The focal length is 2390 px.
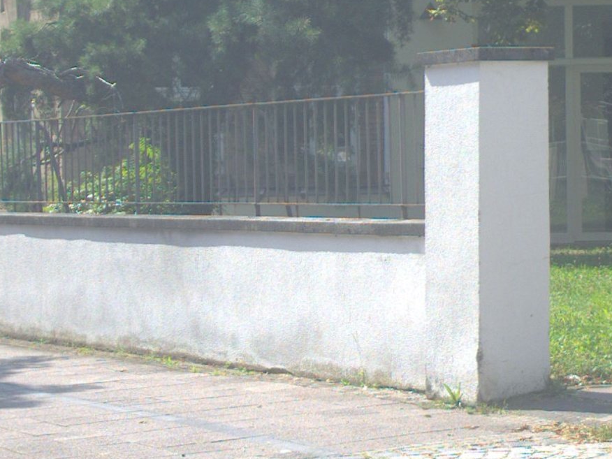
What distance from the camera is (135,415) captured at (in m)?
13.5

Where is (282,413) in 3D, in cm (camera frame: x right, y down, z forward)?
(-13, 101, 1324)

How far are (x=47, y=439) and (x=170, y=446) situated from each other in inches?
31.7

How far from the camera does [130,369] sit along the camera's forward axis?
16.3 m

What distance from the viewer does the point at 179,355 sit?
16.7m

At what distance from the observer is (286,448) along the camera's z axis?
1188cm

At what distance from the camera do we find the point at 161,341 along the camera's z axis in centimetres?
1691

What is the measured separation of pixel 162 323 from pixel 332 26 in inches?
393

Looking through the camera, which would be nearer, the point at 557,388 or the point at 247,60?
the point at 557,388

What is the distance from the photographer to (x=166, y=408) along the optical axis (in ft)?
45.4

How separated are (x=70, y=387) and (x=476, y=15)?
15.0 metres

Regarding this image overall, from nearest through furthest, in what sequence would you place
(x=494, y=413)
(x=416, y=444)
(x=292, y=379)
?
(x=416, y=444) → (x=494, y=413) → (x=292, y=379)

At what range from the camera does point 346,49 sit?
26.6 meters

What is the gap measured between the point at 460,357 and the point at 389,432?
1.19m

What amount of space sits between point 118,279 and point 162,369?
1602 millimetres

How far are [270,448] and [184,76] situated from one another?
15.9 m

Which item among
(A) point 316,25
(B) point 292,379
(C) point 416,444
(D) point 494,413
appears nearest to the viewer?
(C) point 416,444

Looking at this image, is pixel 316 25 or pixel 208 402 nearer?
pixel 208 402

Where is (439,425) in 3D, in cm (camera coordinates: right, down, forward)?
(69, 101, 1232)

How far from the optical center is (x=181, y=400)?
14.2m

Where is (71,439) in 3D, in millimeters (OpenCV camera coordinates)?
(-1229, 1095, 12553)

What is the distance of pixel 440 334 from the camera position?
533 inches

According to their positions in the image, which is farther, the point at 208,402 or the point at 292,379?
the point at 292,379
